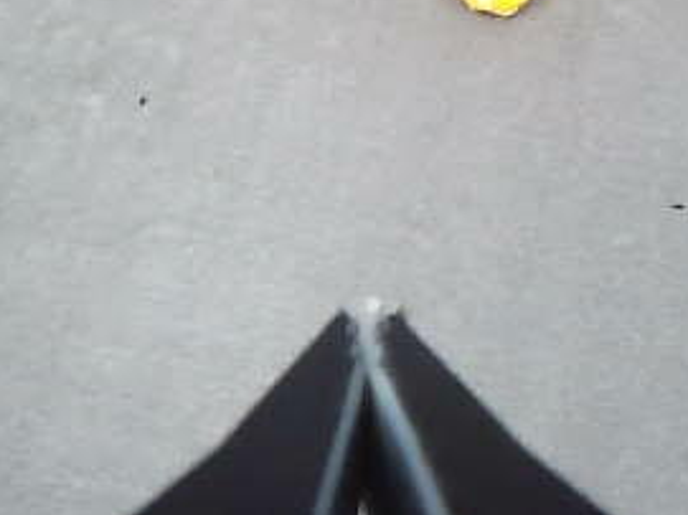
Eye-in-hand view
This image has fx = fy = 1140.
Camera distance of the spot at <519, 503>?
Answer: Approx. 90mm
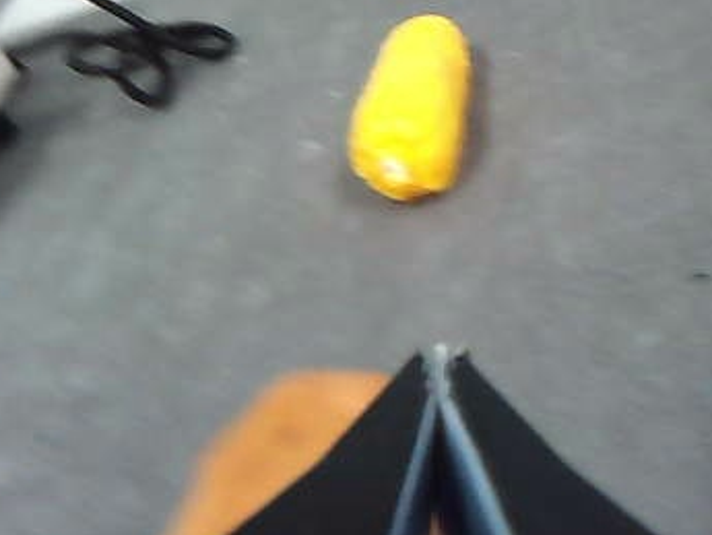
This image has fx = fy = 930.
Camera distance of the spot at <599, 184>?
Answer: Approx. 355mm
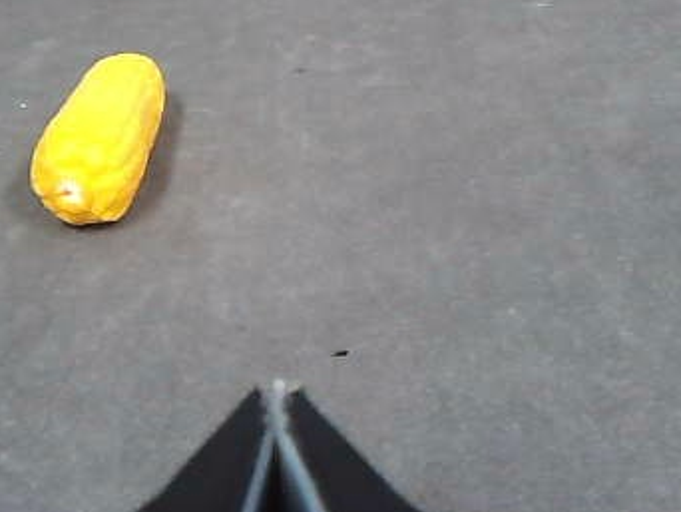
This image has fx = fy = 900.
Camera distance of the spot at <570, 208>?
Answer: Approx. 391mm
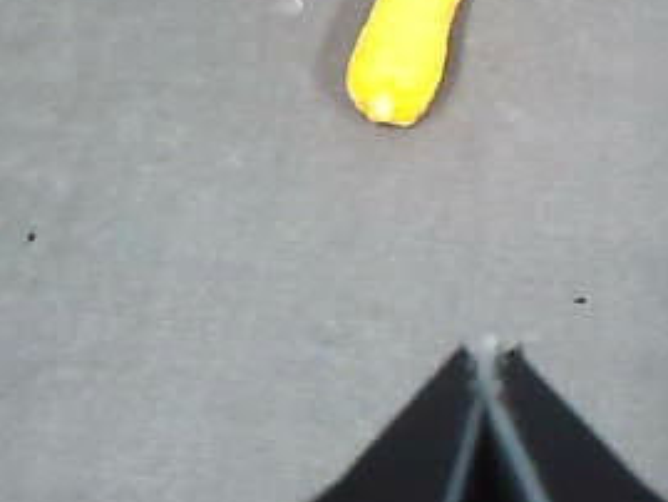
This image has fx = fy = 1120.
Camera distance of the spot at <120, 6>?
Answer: Approx. 593mm
